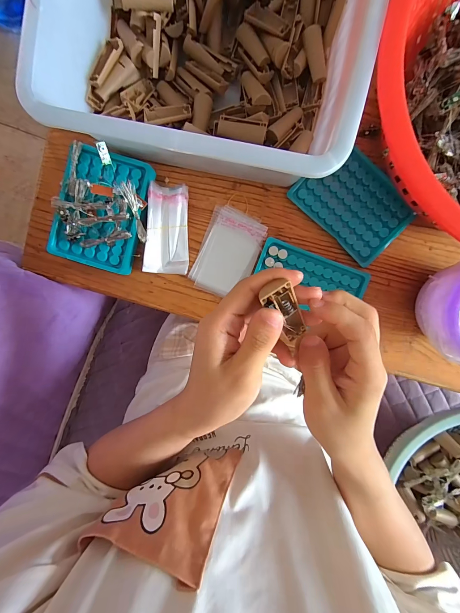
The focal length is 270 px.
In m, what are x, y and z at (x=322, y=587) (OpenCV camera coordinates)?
(0.063, 0.191, 0.186)

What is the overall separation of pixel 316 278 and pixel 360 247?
0.216ft

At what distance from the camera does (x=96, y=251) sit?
1.075 feet

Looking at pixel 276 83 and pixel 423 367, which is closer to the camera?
pixel 276 83

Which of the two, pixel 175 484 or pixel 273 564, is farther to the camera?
pixel 175 484

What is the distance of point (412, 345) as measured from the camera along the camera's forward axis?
34.3cm

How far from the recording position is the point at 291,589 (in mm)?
182

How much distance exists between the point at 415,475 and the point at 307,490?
26.3 cm

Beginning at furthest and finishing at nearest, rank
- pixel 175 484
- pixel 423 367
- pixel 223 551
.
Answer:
pixel 423 367 → pixel 175 484 → pixel 223 551

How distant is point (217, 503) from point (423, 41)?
491 mm

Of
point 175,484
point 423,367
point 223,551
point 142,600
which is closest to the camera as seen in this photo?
point 142,600

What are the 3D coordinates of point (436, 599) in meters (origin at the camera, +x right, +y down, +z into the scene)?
(0.175, 0.250, 0.232)

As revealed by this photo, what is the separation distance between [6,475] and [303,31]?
2.185 ft

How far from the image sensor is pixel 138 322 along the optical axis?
47.4cm

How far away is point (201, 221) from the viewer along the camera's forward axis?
345mm

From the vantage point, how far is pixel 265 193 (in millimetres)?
337

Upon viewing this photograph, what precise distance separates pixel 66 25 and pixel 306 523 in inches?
18.89

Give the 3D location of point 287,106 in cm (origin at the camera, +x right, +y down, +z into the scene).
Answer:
(6.4, -22.1, 30.1)

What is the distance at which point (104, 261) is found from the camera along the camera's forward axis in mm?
329

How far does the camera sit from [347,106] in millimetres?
222

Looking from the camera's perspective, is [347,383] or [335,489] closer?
[347,383]

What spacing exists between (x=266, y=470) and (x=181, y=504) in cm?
8.3

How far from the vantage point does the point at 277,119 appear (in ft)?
0.97
